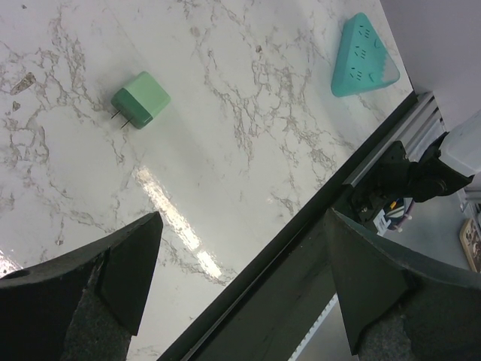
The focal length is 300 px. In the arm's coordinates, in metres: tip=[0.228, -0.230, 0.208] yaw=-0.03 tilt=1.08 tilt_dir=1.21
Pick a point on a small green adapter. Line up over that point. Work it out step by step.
Small green adapter: at (143, 98)
Going straight down, the gripper lands at: (146, 216)
Offset right in the picture: about -0.015 m
Offset up in the picture: about 0.118 m
Picture right, in the arm's axes = (cos(yaw), sin(yaw)) = (cos(-0.03), sin(-0.03)) = (1.000, -0.030)
Picture up, in the arm's axes = (-sin(yaw), cos(yaw)) = (0.030, 1.000)
Move = offset right * picture right + offset up * picture up = -0.015 * (1.000, -0.030) + 0.118 * (0.030, 1.000) = (-0.011, 0.118) m
Goal = tip + move = (0.228, -0.230) + (-0.011, 0.118) = (0.217, -0.112) m
Distance to move = sqrt((-0.011)^2 + 0.118^2) = 0.119 m
Already lined up (within 0.02 m)? 0.119 >= 0.02, so no
